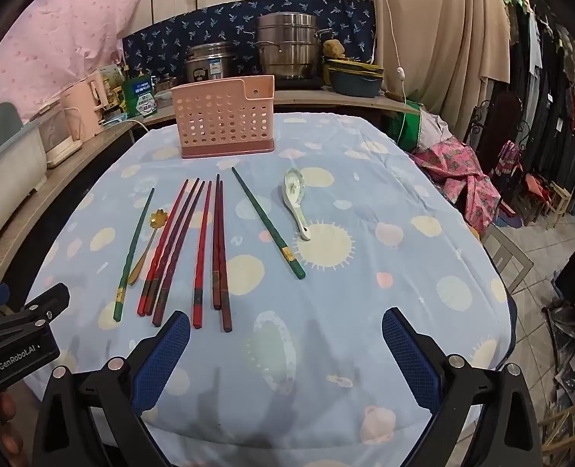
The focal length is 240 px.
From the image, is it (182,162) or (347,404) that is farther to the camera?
(182,162)

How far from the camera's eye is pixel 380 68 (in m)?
0.723

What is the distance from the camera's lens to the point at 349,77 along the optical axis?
0.745 metres

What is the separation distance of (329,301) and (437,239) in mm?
172

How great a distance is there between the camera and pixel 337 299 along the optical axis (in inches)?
8.19

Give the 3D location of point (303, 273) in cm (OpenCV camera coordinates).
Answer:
(1.6, 3.8, 22.4)

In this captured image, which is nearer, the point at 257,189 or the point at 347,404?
the point at 347,404

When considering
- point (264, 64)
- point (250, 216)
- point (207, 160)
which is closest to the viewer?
point (250, 216)

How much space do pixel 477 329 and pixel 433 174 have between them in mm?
849

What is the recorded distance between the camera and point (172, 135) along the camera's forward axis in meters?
0.537

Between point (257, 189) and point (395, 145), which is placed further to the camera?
point (395, 145)

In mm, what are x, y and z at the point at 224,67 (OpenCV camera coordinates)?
(-285, -764, 865)

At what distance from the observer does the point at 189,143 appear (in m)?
0.407

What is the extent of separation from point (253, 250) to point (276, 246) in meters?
0.025

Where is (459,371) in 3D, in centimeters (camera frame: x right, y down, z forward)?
(5.9, 4.6, 5.4)

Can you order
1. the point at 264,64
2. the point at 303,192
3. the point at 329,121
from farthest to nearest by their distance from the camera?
the point at 264,64
the point at 329,121
the point at 303,192

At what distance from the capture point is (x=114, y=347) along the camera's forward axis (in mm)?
161

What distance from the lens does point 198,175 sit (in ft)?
1.214

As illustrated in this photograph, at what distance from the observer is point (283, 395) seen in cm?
14.7

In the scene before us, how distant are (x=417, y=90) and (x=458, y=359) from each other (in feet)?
4.925

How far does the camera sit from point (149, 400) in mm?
58

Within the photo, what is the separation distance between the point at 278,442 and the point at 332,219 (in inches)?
9.56

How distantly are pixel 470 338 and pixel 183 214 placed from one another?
370mm
